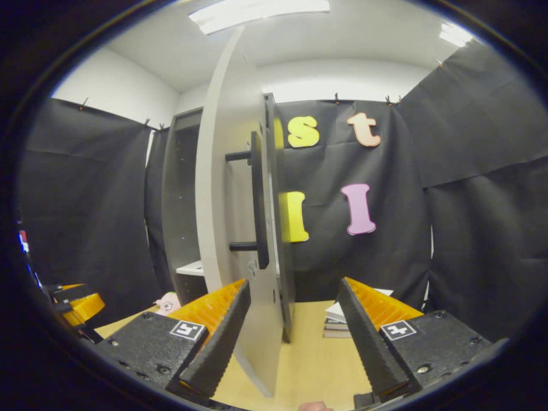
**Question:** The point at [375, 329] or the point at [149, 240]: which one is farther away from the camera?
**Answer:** point at [149, 240]

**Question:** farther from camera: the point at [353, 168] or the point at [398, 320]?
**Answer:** point at [353, 168]

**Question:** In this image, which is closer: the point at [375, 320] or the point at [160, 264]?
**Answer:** point at [375, 320]

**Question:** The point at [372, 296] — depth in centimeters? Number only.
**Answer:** 9.8

